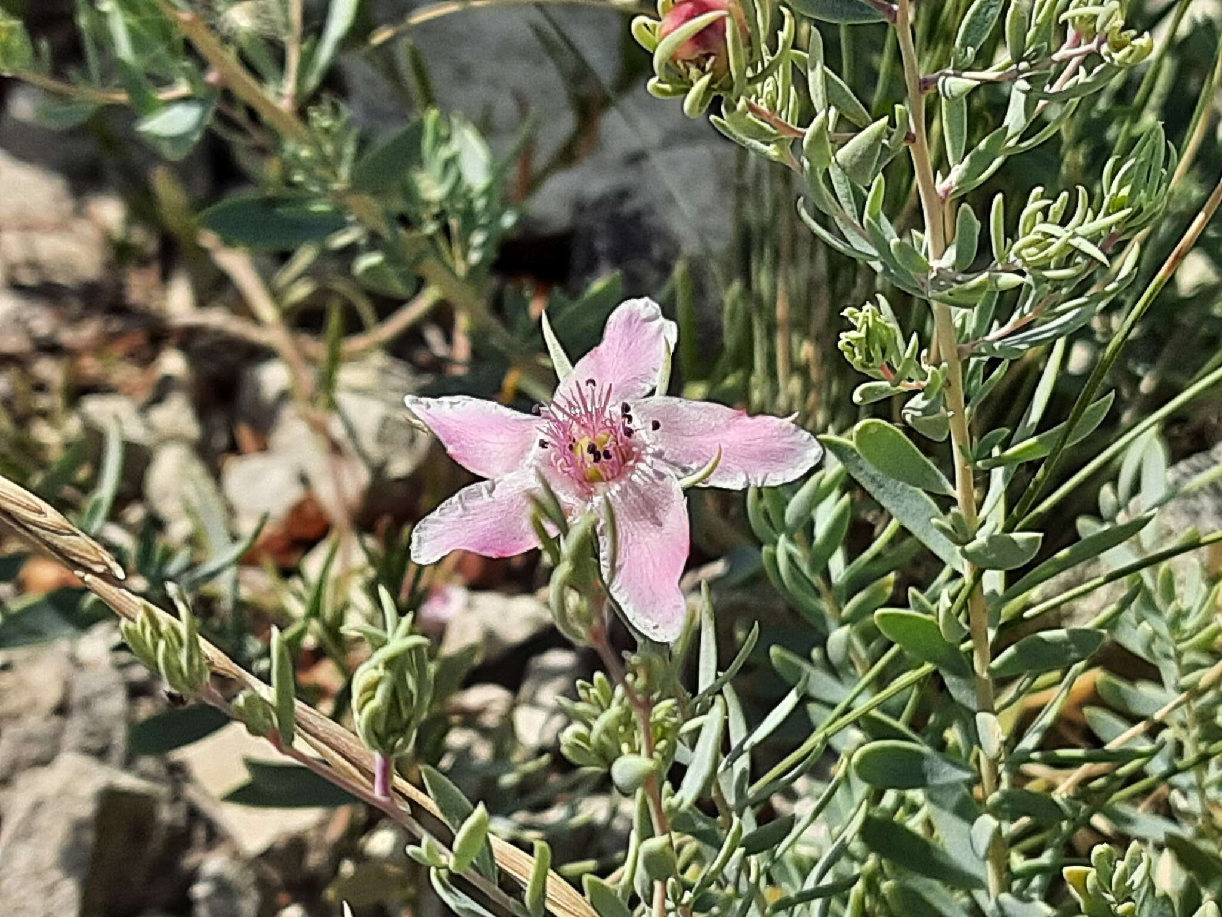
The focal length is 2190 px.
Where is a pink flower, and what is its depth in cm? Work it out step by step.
Location: (604, 465)
Opposite edges: (420, 520), (817, 443)
Size in pixels = √((817 - 420)² + (520 - 443)²) = 404 px
True size ≈ 3.6 cm
Distance = focal length × true size / size in pixels = 2190 × 3.6 / 404 = 19.5 cm
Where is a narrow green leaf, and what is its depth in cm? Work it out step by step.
Location: (1077, 555)
Opposite edges: (1001, 597), (1153, 514)
Size in pixels = √((1153 - 1001)² + (597 - 514)²) = 173 px
True size ≈ 1.6 cm
Distance = focal length × true size / size in pixels = 2190 × 1.6 / 173 = 20.3 cm
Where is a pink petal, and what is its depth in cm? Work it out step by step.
Location: (734, 438)
Opposite edges: (634, 418), (815, 462)
Size in pixels = √((815 - 634)² + (462 - 418)²) = 186 px
True size ≈ 1.6 cm
Distance = focal length × true size / size in pixels = 2190 × 1.6 / 186 = 18.8 cm
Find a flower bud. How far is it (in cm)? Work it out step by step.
Location: (392, 692)
Opposite edges: (377, 752), (410, 617)
Size in pixels = √((410 - 377)² + (752 - 617)²) = 139 px
True size ≈ 1.2 cm
Distance = focal length × true size / size in pixels = 2190 × 1.2 / 139 = 18.9 cm
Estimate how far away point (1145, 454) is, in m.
0.236
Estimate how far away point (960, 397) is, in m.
0.197
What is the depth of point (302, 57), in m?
0.296
